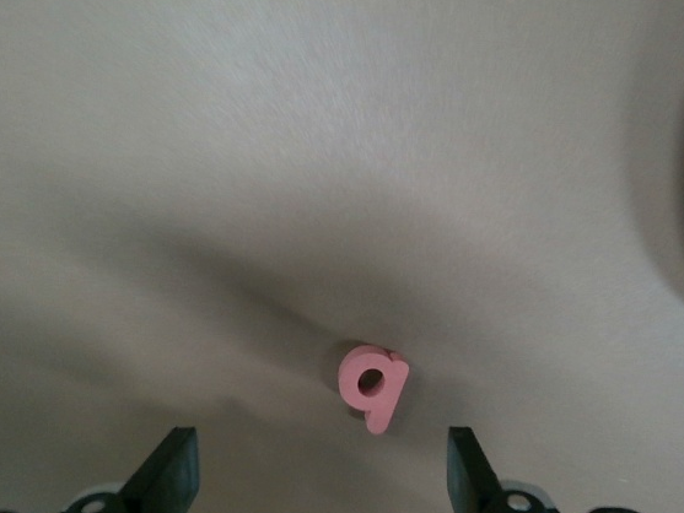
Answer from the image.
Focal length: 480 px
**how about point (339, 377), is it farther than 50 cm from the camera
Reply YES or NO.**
NO

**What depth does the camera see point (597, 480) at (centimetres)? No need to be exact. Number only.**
21

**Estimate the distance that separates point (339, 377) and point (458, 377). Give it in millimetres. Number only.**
50

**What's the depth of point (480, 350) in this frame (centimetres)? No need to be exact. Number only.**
19

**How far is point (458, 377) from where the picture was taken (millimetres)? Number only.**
195

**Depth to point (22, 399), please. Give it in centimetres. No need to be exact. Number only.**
19

